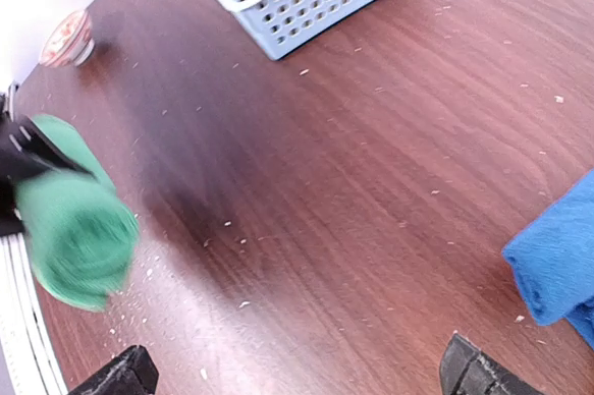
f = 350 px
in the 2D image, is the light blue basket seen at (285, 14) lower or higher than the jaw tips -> Higher.
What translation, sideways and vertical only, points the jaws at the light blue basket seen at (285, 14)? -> 1.0 cm to the left and 11.2 cm up.
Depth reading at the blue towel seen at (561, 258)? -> Approx. 13.9 cm.
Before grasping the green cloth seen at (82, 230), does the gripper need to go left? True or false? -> True.
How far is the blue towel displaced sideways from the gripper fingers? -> 13.7 cm to the right.
